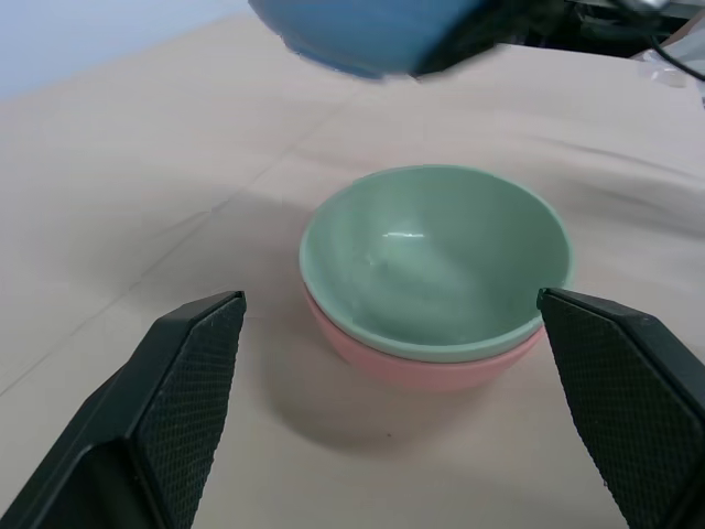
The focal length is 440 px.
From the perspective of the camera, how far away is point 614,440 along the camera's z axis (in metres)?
0.074

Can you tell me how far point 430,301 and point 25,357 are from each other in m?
0.247

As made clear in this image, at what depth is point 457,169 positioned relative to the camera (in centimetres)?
27.0

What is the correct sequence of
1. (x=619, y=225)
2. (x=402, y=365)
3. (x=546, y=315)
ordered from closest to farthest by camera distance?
(x=546, y=315) → (x=402, y=365) → (x=619, y=225)

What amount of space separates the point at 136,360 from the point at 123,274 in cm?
27.5

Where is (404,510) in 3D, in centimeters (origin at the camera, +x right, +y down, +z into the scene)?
(2.3, 10.7, 18.8)

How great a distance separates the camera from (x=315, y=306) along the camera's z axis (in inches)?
8.40

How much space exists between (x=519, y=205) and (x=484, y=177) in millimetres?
28

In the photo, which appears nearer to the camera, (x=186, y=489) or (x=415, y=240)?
(x=186, y=489)

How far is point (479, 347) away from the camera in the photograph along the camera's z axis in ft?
0.586

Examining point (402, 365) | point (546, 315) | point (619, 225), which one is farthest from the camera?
point (619, 225)

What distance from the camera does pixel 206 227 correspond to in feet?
1.140

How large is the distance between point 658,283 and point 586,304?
27.1 cm

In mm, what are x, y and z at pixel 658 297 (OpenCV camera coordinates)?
(204, 21, 288)

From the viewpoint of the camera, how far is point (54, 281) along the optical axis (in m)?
0.305

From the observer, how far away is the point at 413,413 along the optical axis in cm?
22.2

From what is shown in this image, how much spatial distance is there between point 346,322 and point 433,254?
11.4 cm

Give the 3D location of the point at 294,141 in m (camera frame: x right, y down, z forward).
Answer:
(-0.060, -0.129, 0.449)

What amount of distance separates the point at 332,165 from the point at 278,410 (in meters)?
0.255

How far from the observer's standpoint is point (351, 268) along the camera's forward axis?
0.889 feet

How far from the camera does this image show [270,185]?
39.2 cm

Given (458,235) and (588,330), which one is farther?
(458,235)

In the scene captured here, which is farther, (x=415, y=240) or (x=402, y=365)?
(x=415, y=240)
